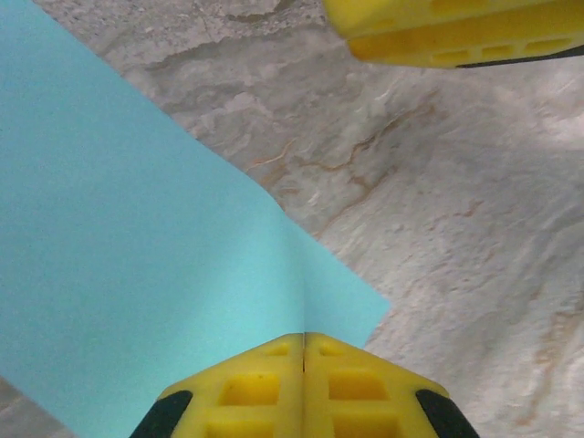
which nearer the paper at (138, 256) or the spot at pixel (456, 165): The paper at (138, 256).
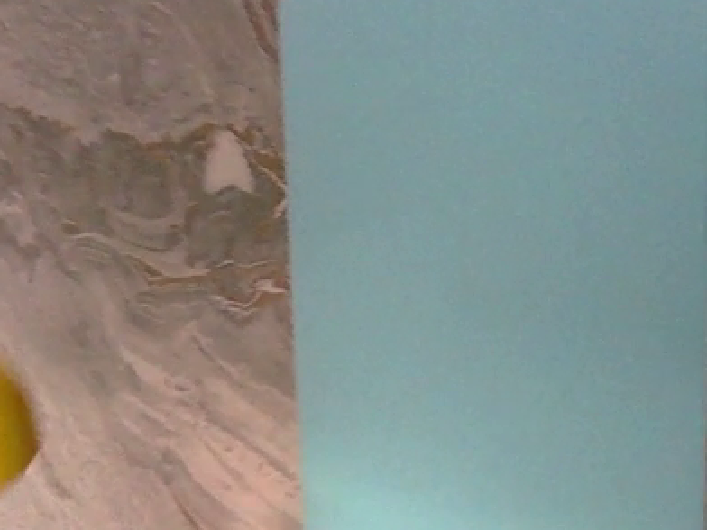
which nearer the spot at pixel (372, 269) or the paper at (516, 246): The paper at (516, 246).
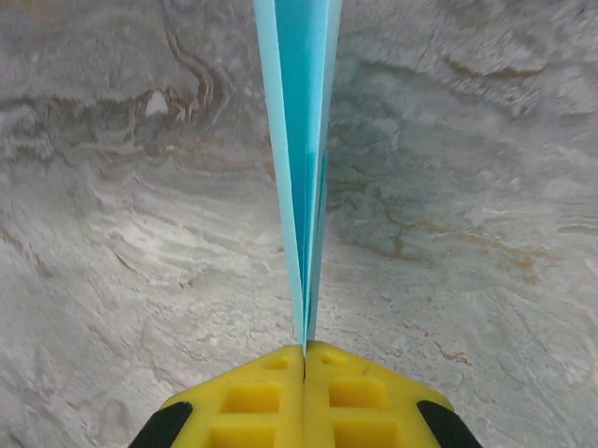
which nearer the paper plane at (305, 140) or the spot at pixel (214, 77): The paper plane at (305, 140).
